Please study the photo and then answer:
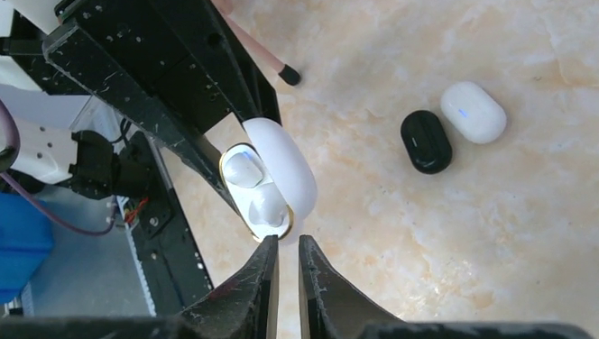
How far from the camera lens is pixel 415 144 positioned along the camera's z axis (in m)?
0.380

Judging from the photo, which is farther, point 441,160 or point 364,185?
point 364,185

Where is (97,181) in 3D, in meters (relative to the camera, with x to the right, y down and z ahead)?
(-0.285, 0.017, 0.549)

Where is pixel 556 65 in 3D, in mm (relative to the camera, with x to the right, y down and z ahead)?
(227, -92, 346)

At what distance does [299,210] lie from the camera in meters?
0.162

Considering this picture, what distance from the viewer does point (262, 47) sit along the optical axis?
0.496 m

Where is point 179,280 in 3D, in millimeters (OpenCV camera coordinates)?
(-176, 163, 561)

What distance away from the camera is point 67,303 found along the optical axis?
72.4cm

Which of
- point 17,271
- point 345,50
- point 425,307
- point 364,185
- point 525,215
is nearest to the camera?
point 525,215

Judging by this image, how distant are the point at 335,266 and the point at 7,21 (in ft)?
1.179

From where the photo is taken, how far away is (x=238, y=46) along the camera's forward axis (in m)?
0.215

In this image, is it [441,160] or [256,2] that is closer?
[441,160]

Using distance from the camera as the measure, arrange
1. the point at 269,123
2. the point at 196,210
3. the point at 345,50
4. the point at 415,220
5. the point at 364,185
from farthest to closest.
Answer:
the point at 196,210 → the point at 345,50 → the point at 364,185 → the point at 415,220 → the point at 269,123

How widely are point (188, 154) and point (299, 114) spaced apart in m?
0.321

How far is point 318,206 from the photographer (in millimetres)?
456

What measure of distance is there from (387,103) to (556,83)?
15.7 centimetres

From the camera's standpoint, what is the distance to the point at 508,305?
324mm

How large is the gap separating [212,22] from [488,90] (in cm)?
29.3

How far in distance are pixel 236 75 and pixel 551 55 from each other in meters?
0.307

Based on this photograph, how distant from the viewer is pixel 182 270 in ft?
1.840

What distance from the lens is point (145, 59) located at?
7.86 inches

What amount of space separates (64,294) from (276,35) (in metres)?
0.629

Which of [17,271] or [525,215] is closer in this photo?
[525,215]
